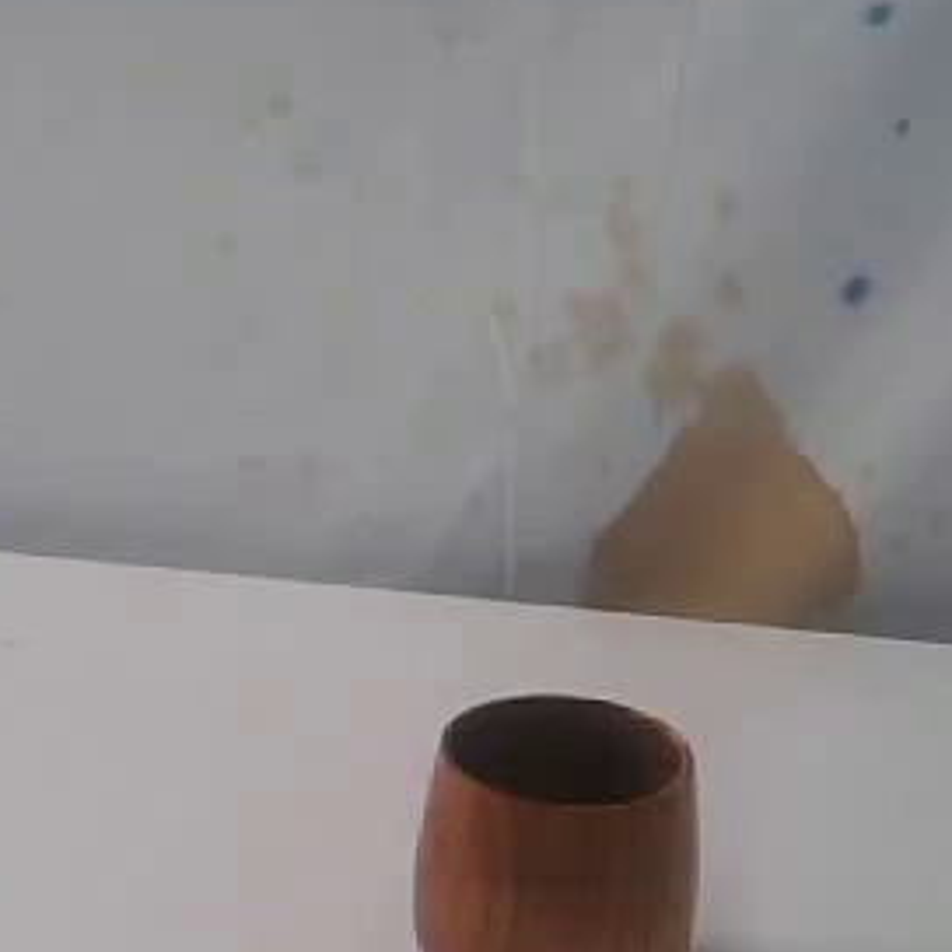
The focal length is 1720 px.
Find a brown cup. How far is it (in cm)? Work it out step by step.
Position in the image: (554, 880)
Edges: (418, 871), (698, 871)
Size in the image = 698 − 418 = 280 px
Physical size ≈ 7.2 cm
Depth = focal length × physical size / size in the image = 1720 × 7.2 / 280 = 44.2 cm
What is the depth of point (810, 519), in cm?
74.3
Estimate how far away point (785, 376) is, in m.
0.717
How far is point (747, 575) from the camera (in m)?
0.760
